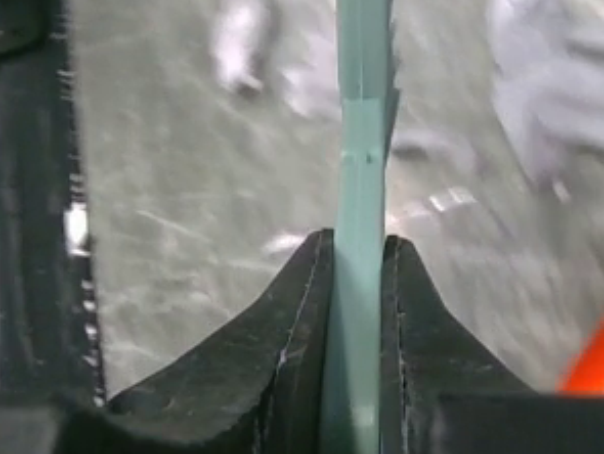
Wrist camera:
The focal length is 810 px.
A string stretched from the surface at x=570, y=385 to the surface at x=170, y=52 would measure 280 mm.
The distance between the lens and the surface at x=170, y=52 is 459 mm.
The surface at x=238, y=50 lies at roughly 425 mm from the camera.
